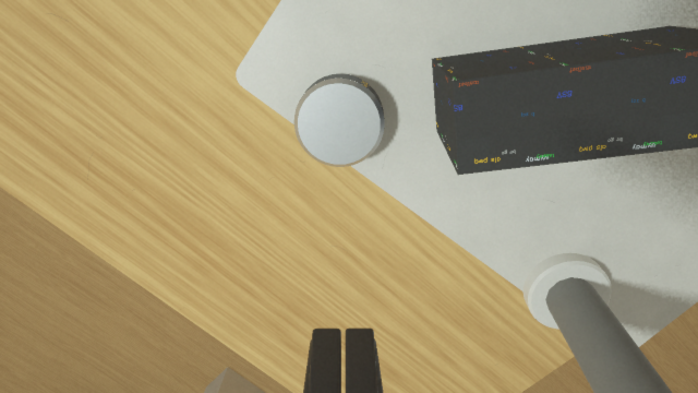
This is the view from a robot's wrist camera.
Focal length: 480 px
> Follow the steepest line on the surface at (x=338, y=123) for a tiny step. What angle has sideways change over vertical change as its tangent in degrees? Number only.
90
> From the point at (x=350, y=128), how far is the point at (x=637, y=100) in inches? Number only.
9.0
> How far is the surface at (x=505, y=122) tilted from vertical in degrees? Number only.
90
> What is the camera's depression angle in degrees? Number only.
67
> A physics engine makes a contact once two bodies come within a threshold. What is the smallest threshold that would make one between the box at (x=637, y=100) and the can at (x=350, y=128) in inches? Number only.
2.0
